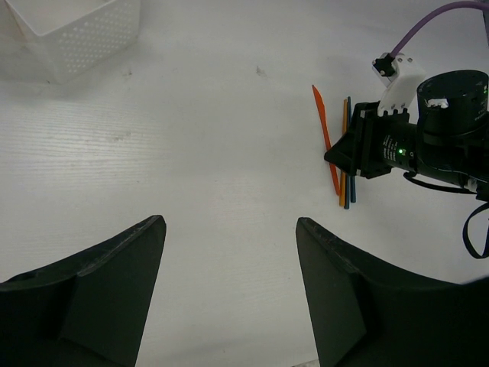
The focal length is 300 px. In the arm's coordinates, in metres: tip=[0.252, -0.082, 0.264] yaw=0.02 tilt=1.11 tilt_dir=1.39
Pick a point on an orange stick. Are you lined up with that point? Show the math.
Orange stick: at (319, 103)
Going straight down, the gripper lands at: (162, 235)
Gap right in the image ~ 0.240 m
Gap up in the image ~ 0.219 m
Image right, in the arm's axes = (cos(yaw), sin(yaw)) = (cos(0.02), sin(0.02)) = (1.000, 0.020)
Image up, in the arm's axes = (-sin(yaw), cos(yaw)) = (-0.020, 1.000)
Move = gap right * image right + gap up * image up = 0.240 * (1.000, 0.020) + 0.219 * (-0.020, 1.000) = (0.236, 0.224) m
New position = tip + move = (0.252, -0.082) + (0.236, 0.224) = (0.488, 0.142) m
Length of the move = sqrt(0.236**2 + 0.224**2) = 0.325 m
Lined up (within 0.02 m)? 0.325 >= 0.02, so no
